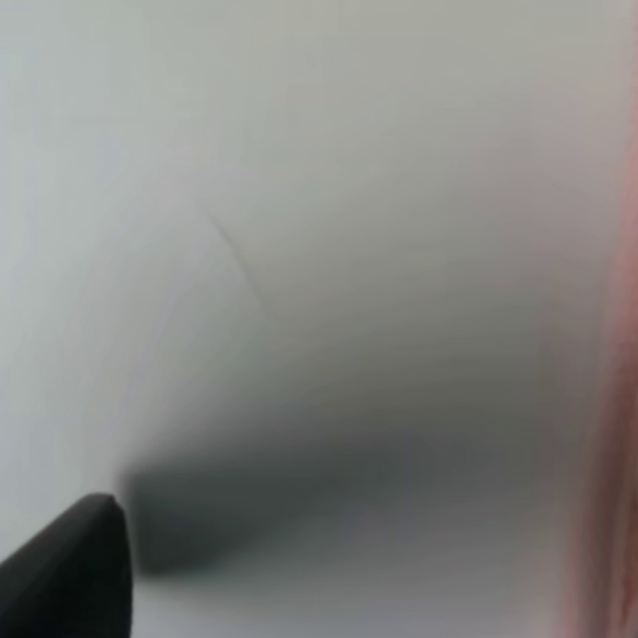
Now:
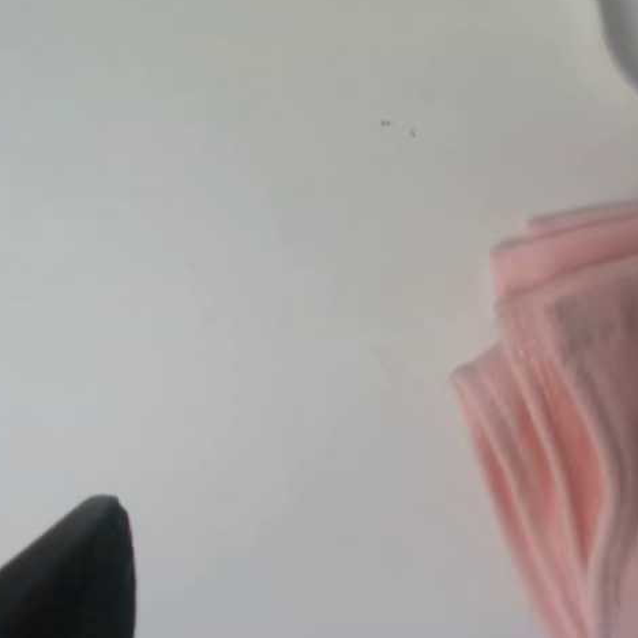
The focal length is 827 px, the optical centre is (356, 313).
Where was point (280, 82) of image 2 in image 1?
out of view
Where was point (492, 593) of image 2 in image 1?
out of view
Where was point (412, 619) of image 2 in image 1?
out of view
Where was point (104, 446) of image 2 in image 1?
out of view
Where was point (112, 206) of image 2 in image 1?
out of view
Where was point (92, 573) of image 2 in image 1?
on the gripper
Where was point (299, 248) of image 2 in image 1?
out of view
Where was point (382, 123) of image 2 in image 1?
out of view
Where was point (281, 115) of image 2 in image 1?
out of view
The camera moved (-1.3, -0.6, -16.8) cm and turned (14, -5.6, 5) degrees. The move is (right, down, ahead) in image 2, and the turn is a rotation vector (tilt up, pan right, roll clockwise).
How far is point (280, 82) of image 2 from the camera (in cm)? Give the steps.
Match in image 1: out of view, so can't triangulate
Estimated depth ≈ 24.8 cm
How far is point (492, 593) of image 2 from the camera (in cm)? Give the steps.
Match in image 1: out of view, so can't triangulate
Estimated depth ≈ 26.7 cm
